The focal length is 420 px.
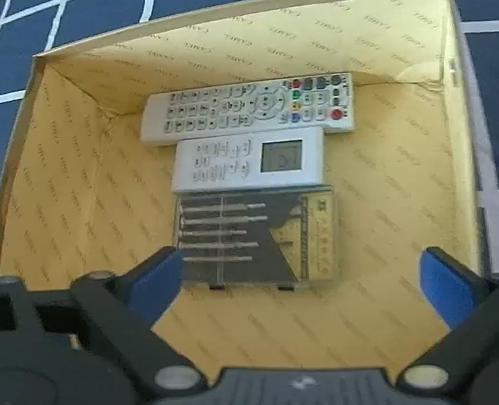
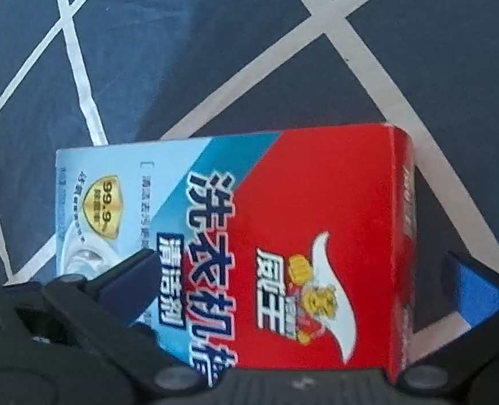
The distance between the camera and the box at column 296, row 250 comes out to 0.13 m.
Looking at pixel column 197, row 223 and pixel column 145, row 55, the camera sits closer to pixel column 197, row 223.
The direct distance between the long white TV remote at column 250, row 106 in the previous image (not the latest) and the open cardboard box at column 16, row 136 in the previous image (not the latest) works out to 0.18 m.
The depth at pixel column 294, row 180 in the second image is 0.13 m.
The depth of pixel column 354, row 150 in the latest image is 0.13 m.
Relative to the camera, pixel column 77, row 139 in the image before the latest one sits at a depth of 0.36 m.
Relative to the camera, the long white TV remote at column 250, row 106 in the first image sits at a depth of 0.31 m.
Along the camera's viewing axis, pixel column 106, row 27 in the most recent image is 0.23 m out.
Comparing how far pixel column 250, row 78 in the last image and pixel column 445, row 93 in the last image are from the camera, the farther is pixel column 250, row 78 in the last image.
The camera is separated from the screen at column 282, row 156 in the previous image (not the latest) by 0.30 m.
